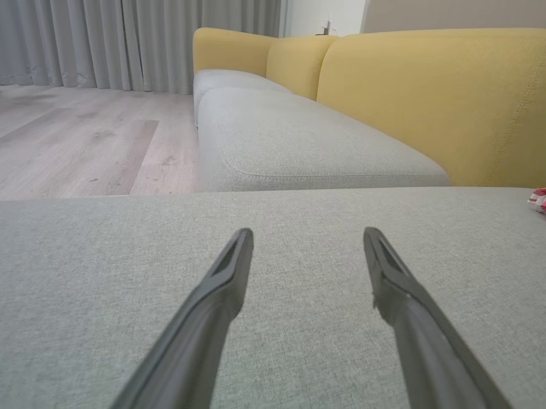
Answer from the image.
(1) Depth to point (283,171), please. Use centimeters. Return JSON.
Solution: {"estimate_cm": 52.1}
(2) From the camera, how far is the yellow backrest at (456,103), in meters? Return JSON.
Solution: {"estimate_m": 0.669}
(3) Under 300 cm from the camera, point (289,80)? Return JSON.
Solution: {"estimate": true}
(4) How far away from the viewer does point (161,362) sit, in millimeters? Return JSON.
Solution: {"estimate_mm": 57}
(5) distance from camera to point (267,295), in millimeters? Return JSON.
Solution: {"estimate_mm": 183}
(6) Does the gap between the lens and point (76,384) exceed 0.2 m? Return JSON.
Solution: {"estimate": false}
